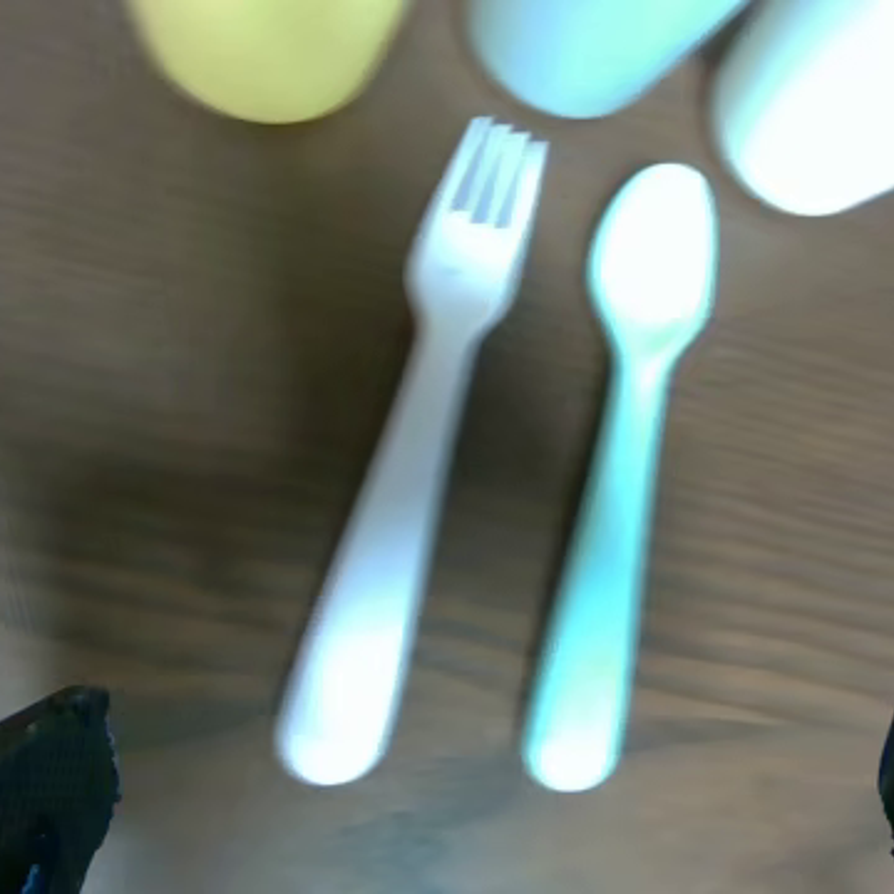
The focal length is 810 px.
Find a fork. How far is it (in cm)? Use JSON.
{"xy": [468, 257], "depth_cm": 20.2}
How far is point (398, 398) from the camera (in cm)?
19.4
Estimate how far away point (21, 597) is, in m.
0.164
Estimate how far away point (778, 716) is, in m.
0.209
